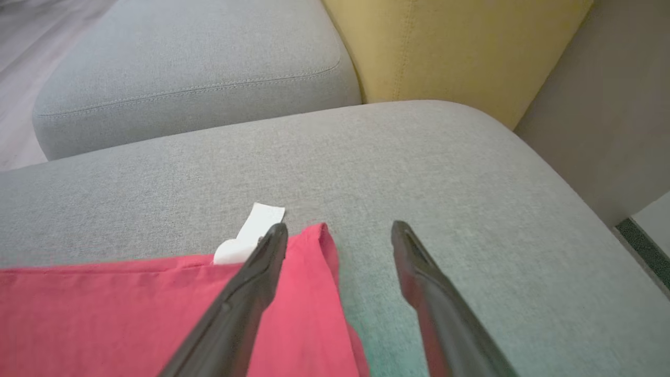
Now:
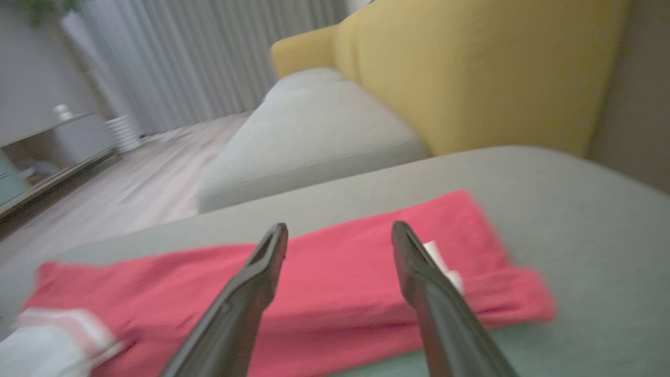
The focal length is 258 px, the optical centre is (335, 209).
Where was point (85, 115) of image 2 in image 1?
out of view
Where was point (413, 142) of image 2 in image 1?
[338, 68]
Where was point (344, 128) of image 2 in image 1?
[248, 31]
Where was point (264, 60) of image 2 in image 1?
out of view
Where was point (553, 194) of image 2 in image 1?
[468, 209]
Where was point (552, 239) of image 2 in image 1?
hidden
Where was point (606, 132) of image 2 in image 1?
[554, 90]
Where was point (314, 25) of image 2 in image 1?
out of view
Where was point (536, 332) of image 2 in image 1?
out of view
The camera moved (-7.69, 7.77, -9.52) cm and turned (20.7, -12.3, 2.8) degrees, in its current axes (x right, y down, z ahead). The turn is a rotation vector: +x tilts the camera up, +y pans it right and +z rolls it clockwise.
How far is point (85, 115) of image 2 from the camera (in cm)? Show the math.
Same point in image 1: out of view, so can't triangulate
Depth by eye: about 218.2 cm
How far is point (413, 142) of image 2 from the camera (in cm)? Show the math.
Same point in image 1: (338, 68)
Lens distortion: small
With the camera's turn undone = (338, 68) rotated by (-20.7, 12.3, -2.8) degrees = (387, 170)
Parallax in y = 170 - 142 = 28 px
Pixels from centre = 170 - 209 = -39 px
Depth = (focal length * move down - pixels from centre * move ahead) / parallax = (258 * 7.77 - (-39) * (-9.52)) / 28 = (2004.66 - 371.28) / 28 = 1633.38 / 28 = 58.3 cm
